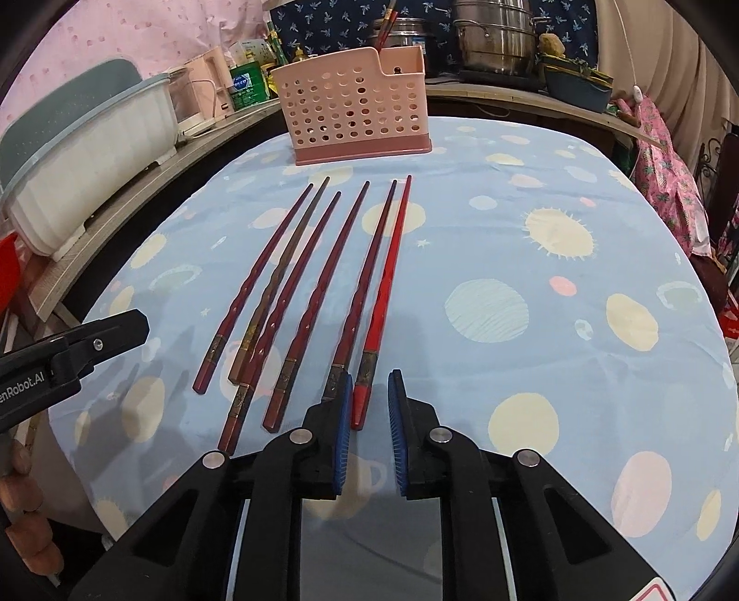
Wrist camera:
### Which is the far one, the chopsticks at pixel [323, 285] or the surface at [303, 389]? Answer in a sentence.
Of the chopsticks at pixel [323, 285] and the surface at [303, 389], the more remote from the camera is the chopsticks at pixel [323, 285].

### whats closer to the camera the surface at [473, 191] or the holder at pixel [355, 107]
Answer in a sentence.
Measured from the camera, the closer of the surface at [473, 191] and the holder at pixel [355, 107] is the surface at [473, 191].

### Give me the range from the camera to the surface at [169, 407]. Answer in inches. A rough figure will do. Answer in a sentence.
The depth of the surface at [169, 407] is 6 in.

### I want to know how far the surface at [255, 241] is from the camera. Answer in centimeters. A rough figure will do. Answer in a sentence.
Relative to the camera, the surface at [255, 241] sits at a depth of 24 cm.

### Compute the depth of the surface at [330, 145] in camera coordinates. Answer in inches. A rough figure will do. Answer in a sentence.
The z-distance from the camera to the surface at [330, 145] is 13 in.

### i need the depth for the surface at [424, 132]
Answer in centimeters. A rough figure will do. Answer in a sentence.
From where the picture was taken, the surface at [424, 132] is about 30 cm away.

